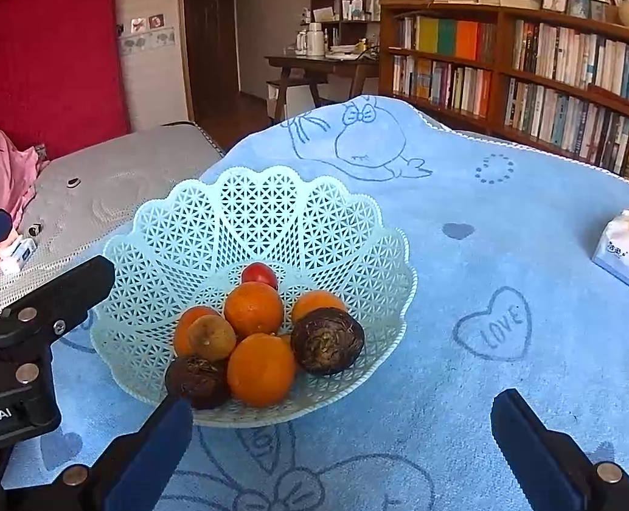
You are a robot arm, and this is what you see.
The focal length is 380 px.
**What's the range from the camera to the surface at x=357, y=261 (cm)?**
Roughly 28.0 cm from the viewpoint.

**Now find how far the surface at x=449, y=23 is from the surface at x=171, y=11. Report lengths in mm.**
They're about 2683 mm apart.

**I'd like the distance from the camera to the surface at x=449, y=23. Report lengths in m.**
1.459 m.

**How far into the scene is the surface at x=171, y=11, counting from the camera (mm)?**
2802 mm or so.

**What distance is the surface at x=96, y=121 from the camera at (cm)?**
Roughly 265.4 cm from the viewpoint.

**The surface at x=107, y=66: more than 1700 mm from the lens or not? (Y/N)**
Y

